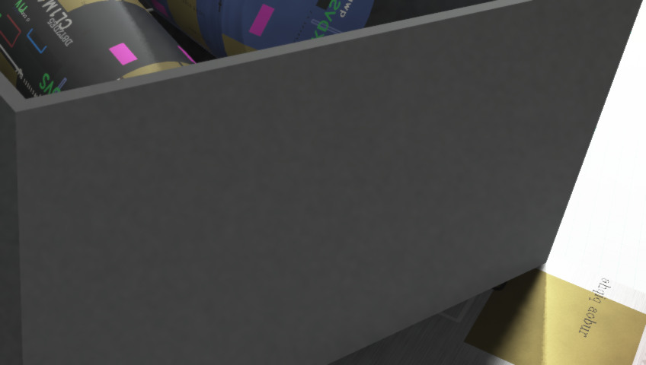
Give the depth of the spot at pixel 158,284 relative to the camera. Report lengths in inches. Leave out the unit. Answer: 13.3
Range to the spot at pixel 583,8, in inches? Leave out the unit. Answer: 16.3
What's the distance to the spot at pixel 327,106 from the camera position, in inches? Leave out the unit. Answer: 13.5
